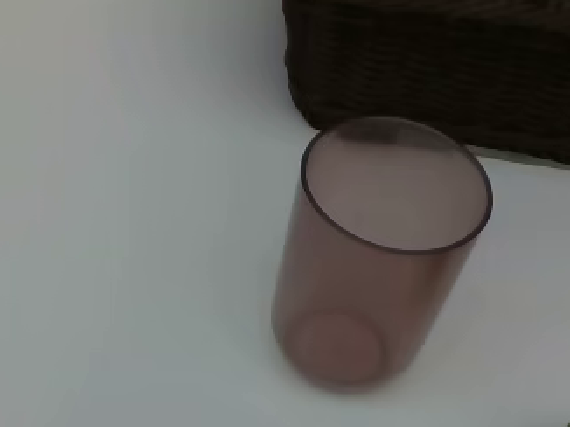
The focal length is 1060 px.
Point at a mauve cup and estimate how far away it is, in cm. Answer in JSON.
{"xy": [394, 203], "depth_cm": 40.5}
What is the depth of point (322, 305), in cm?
39.1
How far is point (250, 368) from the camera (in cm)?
43.9
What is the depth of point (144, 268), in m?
0.464
